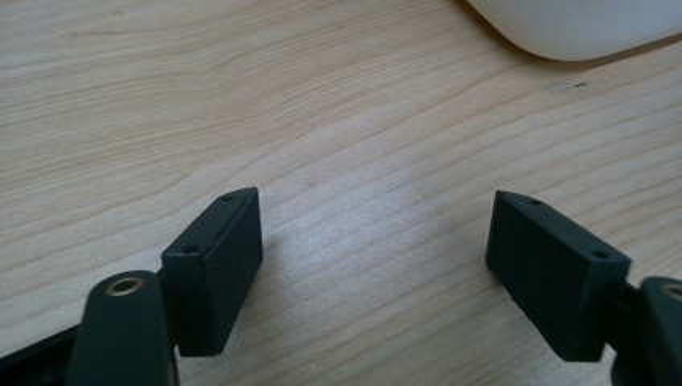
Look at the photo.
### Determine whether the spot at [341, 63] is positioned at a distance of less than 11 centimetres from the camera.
nope

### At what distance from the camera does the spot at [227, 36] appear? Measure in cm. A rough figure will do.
15

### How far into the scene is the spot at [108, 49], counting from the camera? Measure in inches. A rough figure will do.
6

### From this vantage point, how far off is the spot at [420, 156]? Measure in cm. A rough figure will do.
12

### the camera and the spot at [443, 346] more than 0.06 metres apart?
yep

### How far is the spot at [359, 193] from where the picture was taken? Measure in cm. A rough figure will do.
12

